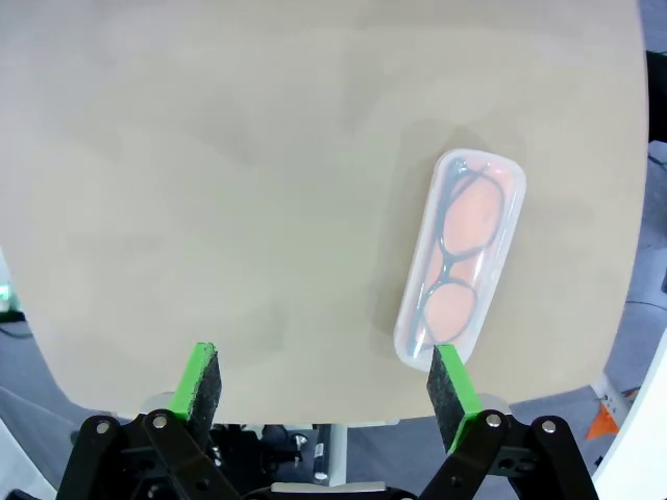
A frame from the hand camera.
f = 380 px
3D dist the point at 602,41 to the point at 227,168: 0.295 metres.
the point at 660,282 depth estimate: 1.162 metres.
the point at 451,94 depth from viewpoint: 0.222 metres.
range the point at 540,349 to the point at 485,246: 0.122 metres.
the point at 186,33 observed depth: 0.209 metres.
